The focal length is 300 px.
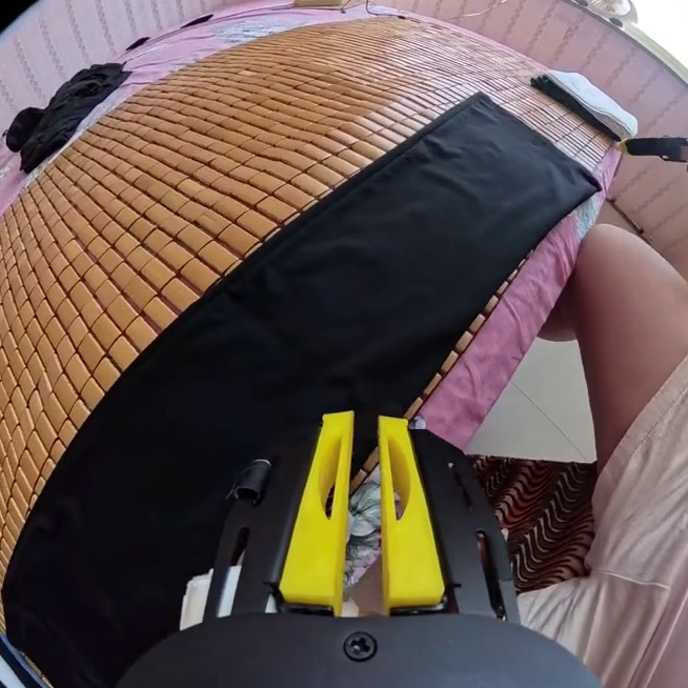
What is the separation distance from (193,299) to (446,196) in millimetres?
269

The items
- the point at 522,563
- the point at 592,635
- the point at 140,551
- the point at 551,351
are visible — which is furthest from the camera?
the point at 551,351

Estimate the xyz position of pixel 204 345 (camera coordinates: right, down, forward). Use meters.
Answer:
(-0.110, -0.003, 0.224)

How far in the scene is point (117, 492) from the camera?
0.180 m

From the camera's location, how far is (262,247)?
0.847 feet

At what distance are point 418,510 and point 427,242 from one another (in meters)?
0.249

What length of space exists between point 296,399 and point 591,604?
0.943 ft

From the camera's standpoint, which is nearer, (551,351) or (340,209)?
(340,209)

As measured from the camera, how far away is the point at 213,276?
255mm

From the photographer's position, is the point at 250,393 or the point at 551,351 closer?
the point at 250,393

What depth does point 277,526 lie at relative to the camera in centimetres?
6.7

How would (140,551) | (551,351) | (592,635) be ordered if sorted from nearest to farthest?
(592,635), (140,551), (551,351)

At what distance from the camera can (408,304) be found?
0.798 feet

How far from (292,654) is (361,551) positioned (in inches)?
7.84

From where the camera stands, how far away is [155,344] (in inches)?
8.87

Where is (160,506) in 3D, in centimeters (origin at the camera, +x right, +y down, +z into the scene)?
(-14.5, 11.3, 17.9)

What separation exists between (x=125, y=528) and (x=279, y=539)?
0.215 m

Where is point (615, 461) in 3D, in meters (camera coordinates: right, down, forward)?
(0.249, 0.092, 0.183)

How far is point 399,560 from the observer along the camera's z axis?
0.187ft

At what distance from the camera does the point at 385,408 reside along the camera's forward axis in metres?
0.215

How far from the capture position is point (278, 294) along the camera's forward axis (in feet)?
0.790

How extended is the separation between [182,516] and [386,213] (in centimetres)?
31.4

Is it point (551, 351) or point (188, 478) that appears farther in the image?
point (551, 351)
